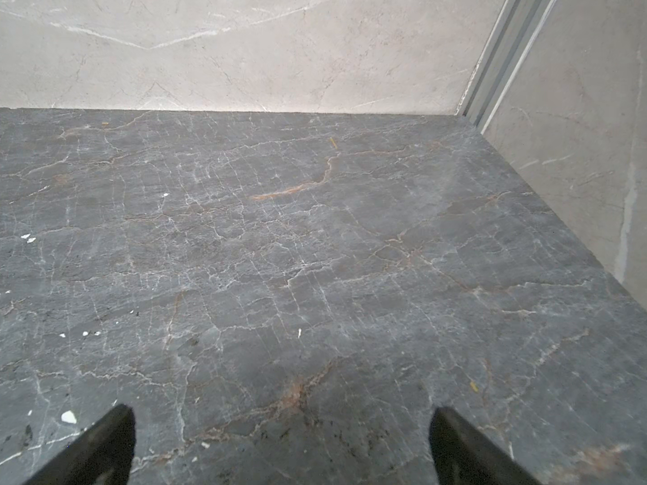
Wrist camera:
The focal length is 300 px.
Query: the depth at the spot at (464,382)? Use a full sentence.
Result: The range from the camera to the spot at (464,382) is 7.8 inches.
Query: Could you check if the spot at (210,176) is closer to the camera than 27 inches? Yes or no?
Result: yes
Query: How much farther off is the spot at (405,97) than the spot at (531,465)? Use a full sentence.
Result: The distance from the camera to the spot at (405,97) exceeds that to the spot at (531,465) by 11.0 inches.
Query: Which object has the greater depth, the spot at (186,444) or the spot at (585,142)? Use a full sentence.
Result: Between the spot at (186,444) and the spot at (585,142), the object deeper in the scene is the spot at (585,142).
